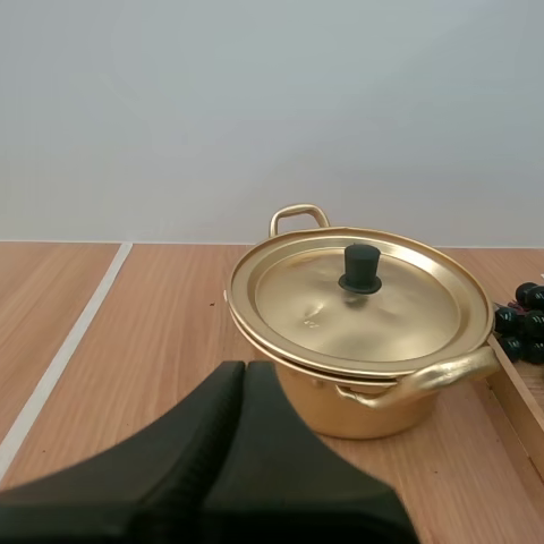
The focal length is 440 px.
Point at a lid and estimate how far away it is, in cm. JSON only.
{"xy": [346, 300], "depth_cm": 27.5}
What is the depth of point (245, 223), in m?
0.488
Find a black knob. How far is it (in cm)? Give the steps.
Position in the image: (360, 278)
Endpoints: (360, 244), (360, 292)
Size in the image = 292 − 244 = 48 px
True size ≈ 3.1 cm
Depth = focal length × true size / size in the image = 440 × 3.1 / 48 = 28.4 cm
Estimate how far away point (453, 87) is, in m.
0.421
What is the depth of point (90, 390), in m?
0.306
